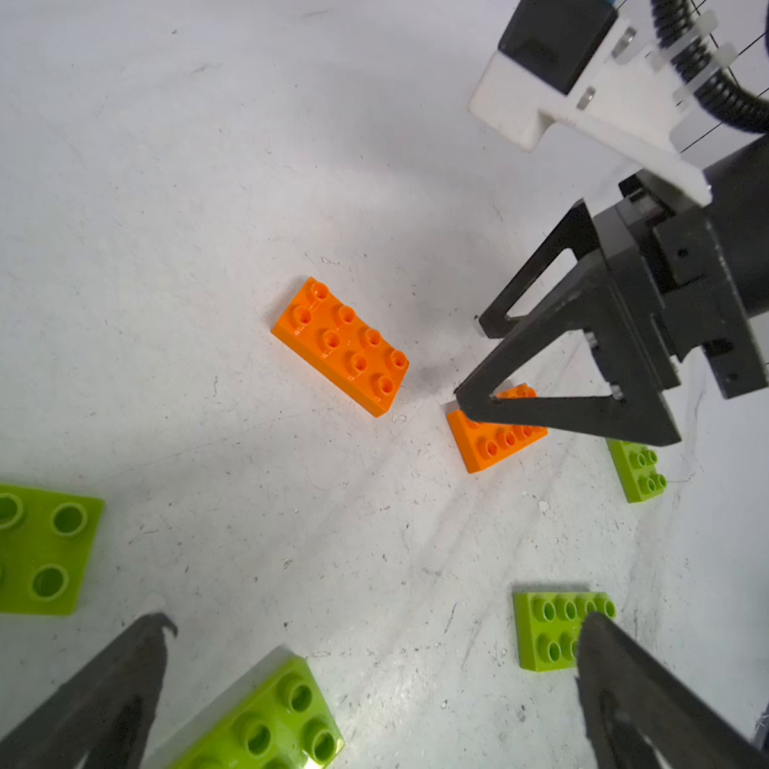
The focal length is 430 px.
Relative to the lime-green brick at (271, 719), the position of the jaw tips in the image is higher.
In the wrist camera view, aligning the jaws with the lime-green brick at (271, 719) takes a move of 2.5 cm to the left and 6.3 cm down.
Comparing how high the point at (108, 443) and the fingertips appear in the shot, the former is higher.
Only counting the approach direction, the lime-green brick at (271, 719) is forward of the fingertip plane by 1.5 cm.
